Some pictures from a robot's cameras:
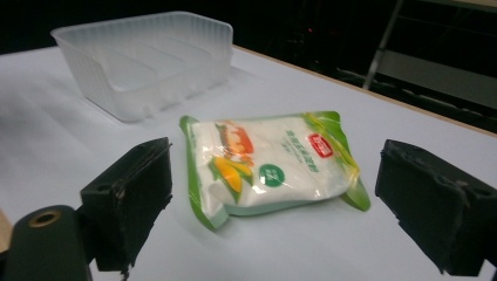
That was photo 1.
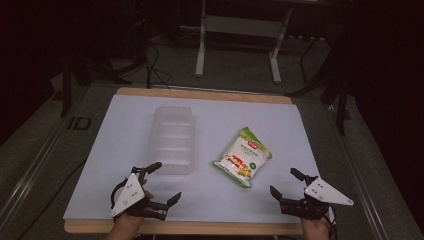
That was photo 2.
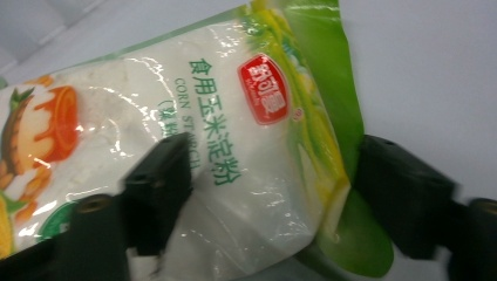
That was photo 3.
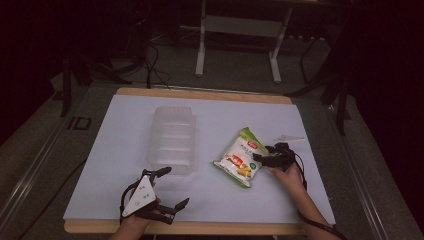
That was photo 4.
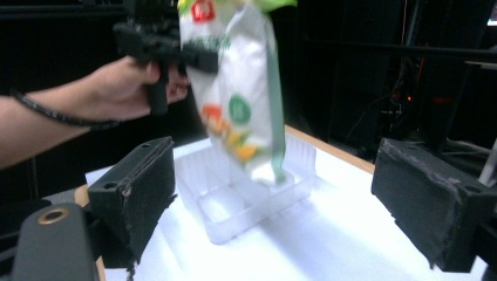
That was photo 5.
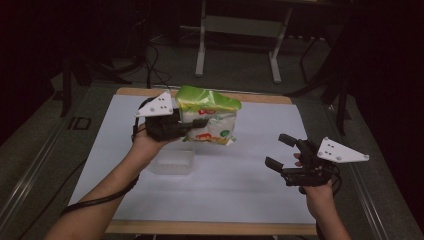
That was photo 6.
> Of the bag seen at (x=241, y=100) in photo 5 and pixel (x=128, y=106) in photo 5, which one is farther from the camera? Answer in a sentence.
From the camera's viewpoint, the farther of pixel (x=128, y=106) in photo 5 and the bag seen at (x=241, y=100) in photo 5 is pixel (x=128, y=106) in photo 5.
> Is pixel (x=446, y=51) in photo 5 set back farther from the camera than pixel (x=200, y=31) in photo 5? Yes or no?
yes
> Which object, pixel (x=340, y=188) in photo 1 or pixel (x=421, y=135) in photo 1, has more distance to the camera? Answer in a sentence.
Seen from the camera, of pixel (x=340, y=188) in photo 1 and pixel (x=421, y=135) in photo 1 the further one is pixel (x=421, y=135) in photo 1.
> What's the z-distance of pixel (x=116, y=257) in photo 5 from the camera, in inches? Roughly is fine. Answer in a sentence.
The distance from the camera to pixel (x=116, y=257) in photo 5 comes out to 3in.
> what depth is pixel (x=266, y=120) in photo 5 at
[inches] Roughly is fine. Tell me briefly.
Pixel (x=266, y=120) in photo 5 appears at a camera distance of 8in.
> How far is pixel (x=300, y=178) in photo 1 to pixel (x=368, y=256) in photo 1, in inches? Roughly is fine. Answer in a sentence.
Pixel (x=368, y=256) in photo 1 lies at a distance from pixel (x=300, y=178) in photo 1 of about 3in.
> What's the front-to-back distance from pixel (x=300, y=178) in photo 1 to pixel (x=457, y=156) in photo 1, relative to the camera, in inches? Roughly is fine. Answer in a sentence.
Relative to pixel (x=300, y=178) in photo 1, pixel (x=457, y=156) in photo 1 is further back by 4in.
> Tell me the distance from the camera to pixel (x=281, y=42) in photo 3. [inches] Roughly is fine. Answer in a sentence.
Looking through the camera, pixel (x=281, y=42) in photo 3 is about 5in away.
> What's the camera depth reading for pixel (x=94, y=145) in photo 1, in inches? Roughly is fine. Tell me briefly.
Measured from the camera, pixel (x=94, y=145) in photo 1 is 12in away.
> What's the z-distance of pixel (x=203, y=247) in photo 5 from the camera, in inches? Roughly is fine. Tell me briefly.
From the lens, pixel (x=203, y=247) in photo 5 is about 15in away.
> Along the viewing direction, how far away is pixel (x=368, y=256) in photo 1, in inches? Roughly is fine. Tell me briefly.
The camera is separated from pixel (x=368, y=256) in photo 1 by 9in.
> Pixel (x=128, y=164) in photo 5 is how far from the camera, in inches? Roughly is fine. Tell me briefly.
Pixel (x=128, y=164) in photo 5 appears at a camera distance of 3in.
